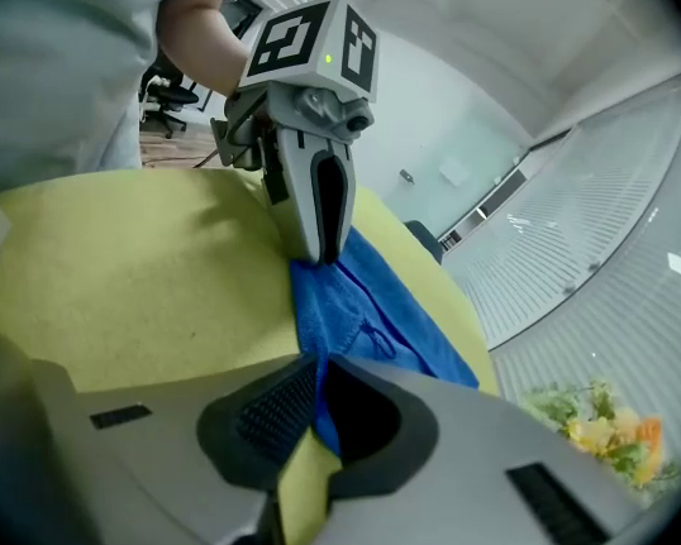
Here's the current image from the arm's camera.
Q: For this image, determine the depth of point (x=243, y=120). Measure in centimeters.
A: approx. 10.2 cm
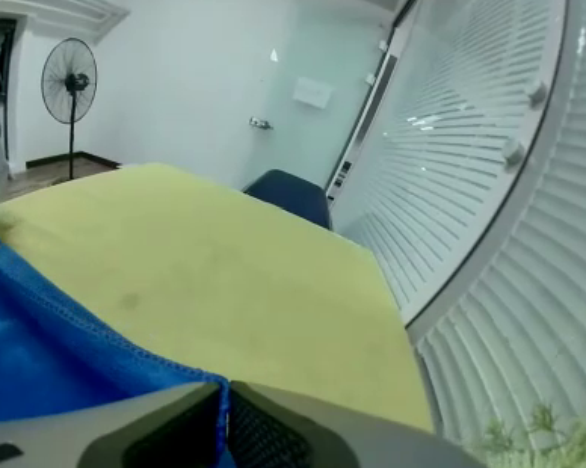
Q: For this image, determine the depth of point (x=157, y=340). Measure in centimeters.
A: approx. 13.6 cm
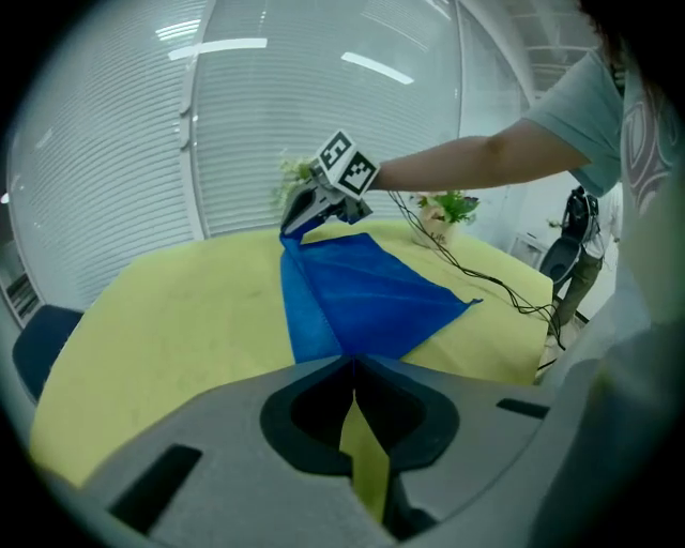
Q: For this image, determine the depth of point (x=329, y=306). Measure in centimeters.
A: approx. 18.9 cm
